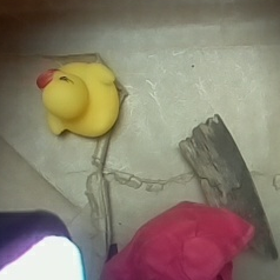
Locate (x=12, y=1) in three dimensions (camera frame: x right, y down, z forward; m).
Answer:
(-0.059, -0.062, 0.181)

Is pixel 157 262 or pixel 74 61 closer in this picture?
pixel 157 262

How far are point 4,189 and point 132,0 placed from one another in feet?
0.347

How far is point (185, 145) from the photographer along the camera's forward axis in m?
0.176

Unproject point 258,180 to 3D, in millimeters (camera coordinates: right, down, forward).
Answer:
(55, 20, 181)

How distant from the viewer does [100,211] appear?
0.186 meters

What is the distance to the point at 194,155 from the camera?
6.90 inches

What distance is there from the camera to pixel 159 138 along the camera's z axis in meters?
0.186

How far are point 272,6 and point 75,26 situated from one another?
9.6 centimetres

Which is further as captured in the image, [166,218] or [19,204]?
[19,204]

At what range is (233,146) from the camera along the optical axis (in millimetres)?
174

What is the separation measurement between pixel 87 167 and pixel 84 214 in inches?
0.83

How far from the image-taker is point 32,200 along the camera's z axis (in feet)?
0.623

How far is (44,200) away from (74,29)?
3.18 inches

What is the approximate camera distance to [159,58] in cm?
18.8

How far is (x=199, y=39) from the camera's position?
18.6cm

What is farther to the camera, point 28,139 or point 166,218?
point 28,139
